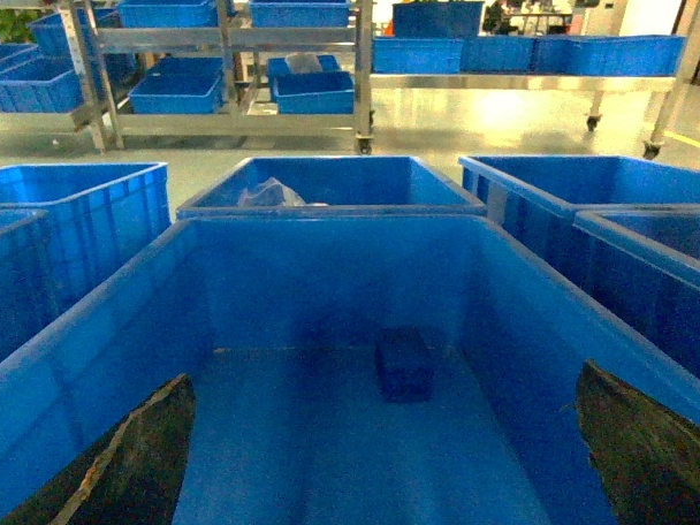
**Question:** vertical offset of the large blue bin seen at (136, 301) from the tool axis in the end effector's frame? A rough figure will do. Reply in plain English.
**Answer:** The up/down offset of the large blue bin seen at (136, 301) from the tool axis, in the gripper frame, is 11 centimeters down.

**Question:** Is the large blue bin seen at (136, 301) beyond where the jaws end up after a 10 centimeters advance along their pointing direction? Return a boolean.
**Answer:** true

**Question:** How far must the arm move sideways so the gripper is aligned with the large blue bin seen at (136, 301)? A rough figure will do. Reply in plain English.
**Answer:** In the left-right direction, the large blue bin seen at (136, 301) is displaced from the claw by 16 centimeters left.

